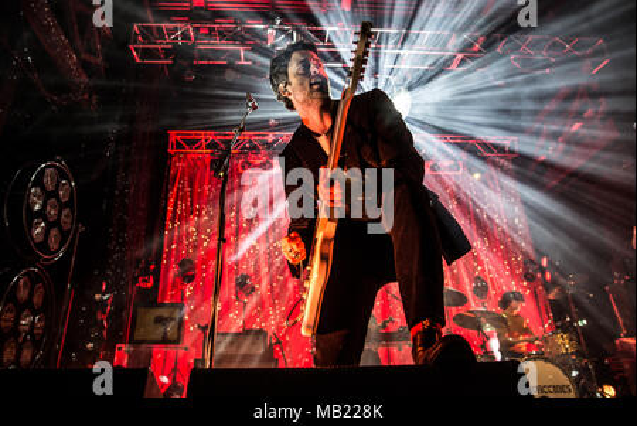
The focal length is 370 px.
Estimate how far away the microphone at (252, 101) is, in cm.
294.5
